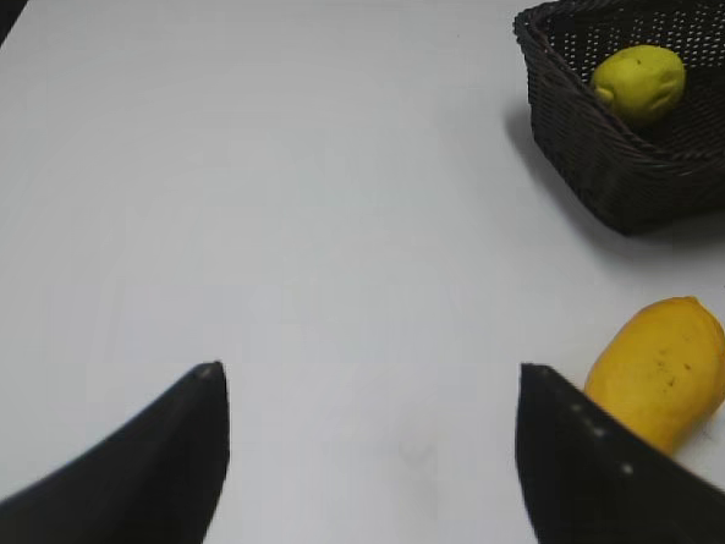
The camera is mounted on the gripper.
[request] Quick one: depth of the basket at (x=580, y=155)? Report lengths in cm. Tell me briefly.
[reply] The estimated depth of the basket at (x=580, y=155) from the camera is 42.7 centimeters.
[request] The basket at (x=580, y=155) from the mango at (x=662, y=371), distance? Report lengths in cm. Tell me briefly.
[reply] A string stretched from the basket at (x=580, y=155) to the mango at (x=662, y=371) would measure 17.2 centimeters.
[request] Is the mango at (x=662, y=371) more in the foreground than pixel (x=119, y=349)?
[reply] yep
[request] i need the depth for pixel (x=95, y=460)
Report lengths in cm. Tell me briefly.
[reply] From the viewpoint of this photo, pixel (x=95, y=460) is 8.3 centimeters away.
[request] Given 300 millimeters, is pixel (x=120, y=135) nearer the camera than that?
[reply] nope
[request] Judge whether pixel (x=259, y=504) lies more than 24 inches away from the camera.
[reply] nope
